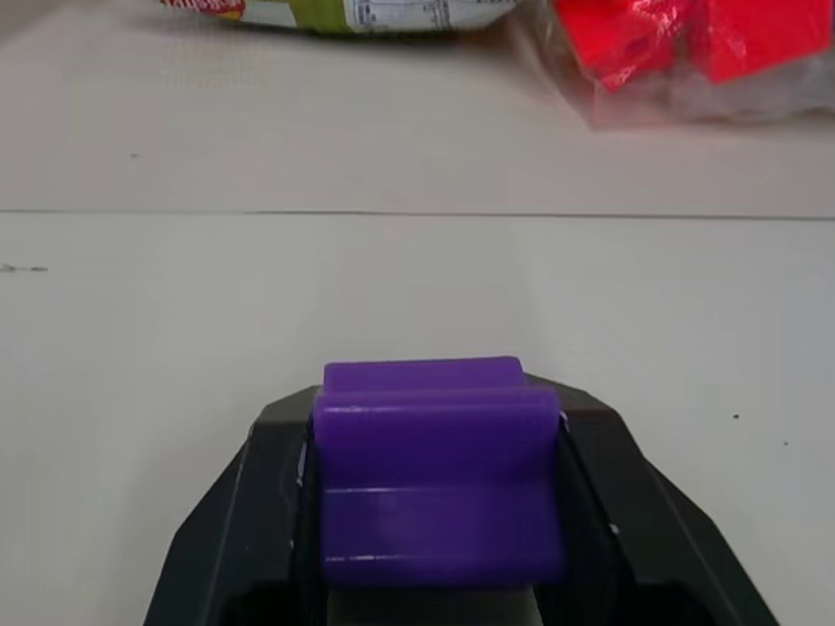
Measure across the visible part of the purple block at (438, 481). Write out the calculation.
Physical size ~ 3.0 cm
Opposite edges: (437, 361), (440, 585)
Size in the image = sqrt((440 - 437)**2 + (585 - 361)**2) = 224 px
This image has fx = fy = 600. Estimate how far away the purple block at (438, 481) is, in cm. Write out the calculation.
Distance = focal length * physical size / size in the image = 600 * 3.0 / 224 = 8.0 cm
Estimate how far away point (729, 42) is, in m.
0.19
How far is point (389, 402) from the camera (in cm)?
7.5
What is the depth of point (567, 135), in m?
0.22
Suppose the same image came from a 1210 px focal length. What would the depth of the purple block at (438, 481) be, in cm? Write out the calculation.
Distance = focal length * physical size / size in the image = 1210 * 3.0 / 224 = 16.2 cm
